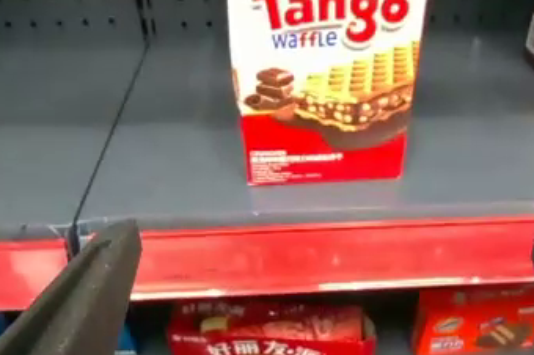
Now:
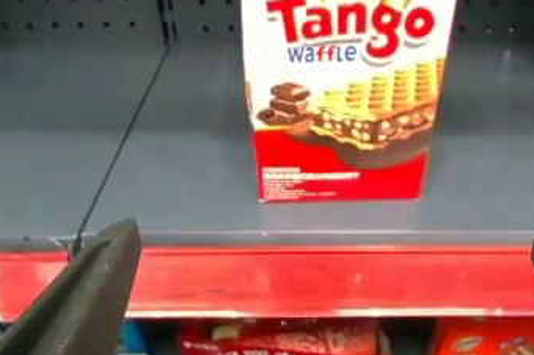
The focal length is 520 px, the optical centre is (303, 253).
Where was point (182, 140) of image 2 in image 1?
[169, 131]
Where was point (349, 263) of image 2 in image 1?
[335, 239]
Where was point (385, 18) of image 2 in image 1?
[363, 4]
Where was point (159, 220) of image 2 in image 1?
[153, 206]
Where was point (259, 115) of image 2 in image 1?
[246, 100]
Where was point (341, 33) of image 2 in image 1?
[322, 20]
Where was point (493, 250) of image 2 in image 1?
[471, 222]
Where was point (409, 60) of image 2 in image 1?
[386, 44]
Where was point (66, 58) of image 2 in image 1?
[47, 57]
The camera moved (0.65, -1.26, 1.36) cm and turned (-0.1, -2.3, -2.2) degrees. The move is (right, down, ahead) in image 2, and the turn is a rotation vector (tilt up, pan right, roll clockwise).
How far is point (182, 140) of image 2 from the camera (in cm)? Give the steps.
Same point in image 1: (169, 131)
Lens distortion: small
Corrected for the turn = (169, 131) rotated by (0.1, 2.3, 2.2) degrees = (196, 127)
Parallax in x = 196 - 182 = 14 px
Pixels from centre = 196 - 303 = -107 px
Depth = (focal length × move right - pixels from centre × move ahead) / parallax = (520 × 0.65 - (-107) × 1.36) / 14 = (338 - (-145.52)) / 14 = 483.52 / 14 = 34.5 cm
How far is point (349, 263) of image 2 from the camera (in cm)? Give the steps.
Same point in image 1: (335, 239)
Lens distortion: small
Corrected for the turn = (335, 239) rotated by (0.1, 2.3, 2.2) degrees = (357, 240)
Parallax in y = 240 - 263 = -23 px
Pixels from centre = 240 - 253 = -13 px
Depth = (focal length × move down - pixels from centre × move ahead) / parallax = (520 × (-1.26) - (-13) × 1.36) / (-23) = (-655.2 - (-17.68)) / (-23) = -637.52 / (-23) = 27.7 cm
